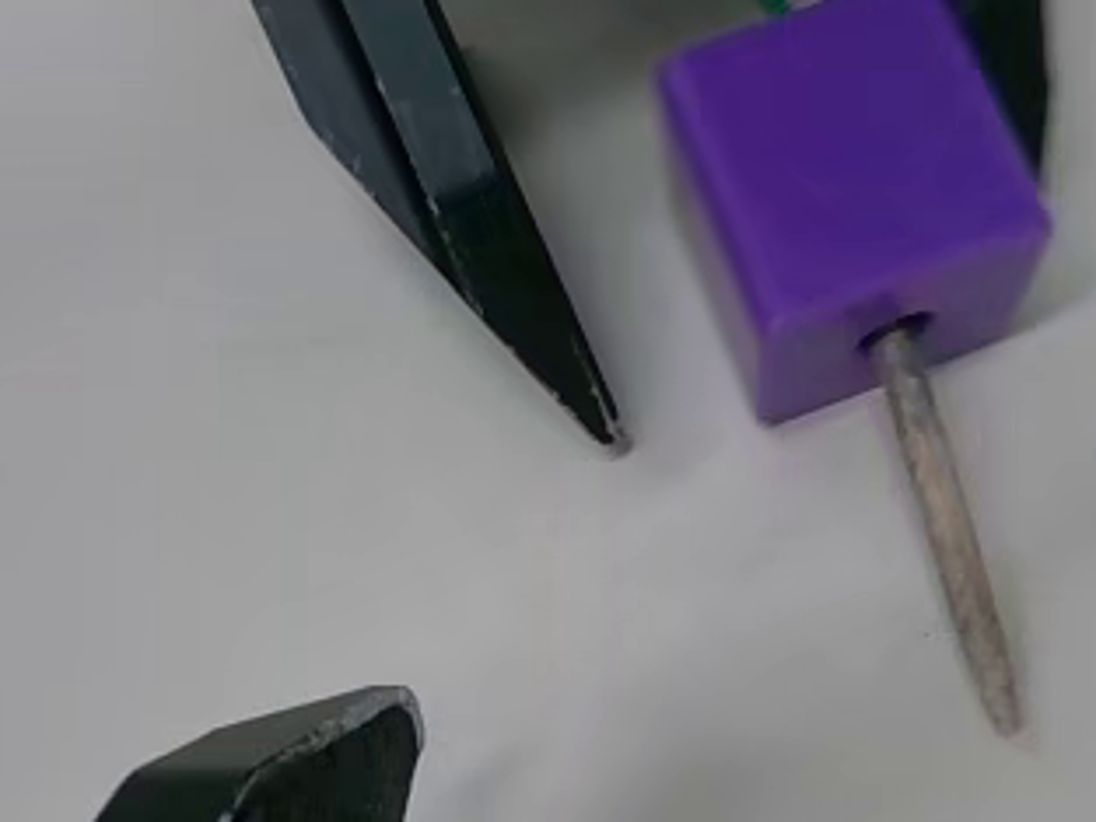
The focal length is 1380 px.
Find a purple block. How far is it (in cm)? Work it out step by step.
Pixel: (863, 194)
Edges: (793, 15), (904, 317)
Apparent span = sqrt((904 - 793)**2 + (317 - 15)**2) = 322 px
Real span ~ 3.1 cm
Distance from the camera = focal length * real span / apparent span = 1380 * 3.1 / 322 = 13.3 cm
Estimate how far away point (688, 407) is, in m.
0.146
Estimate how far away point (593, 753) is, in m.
0.136
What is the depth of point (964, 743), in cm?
13.7
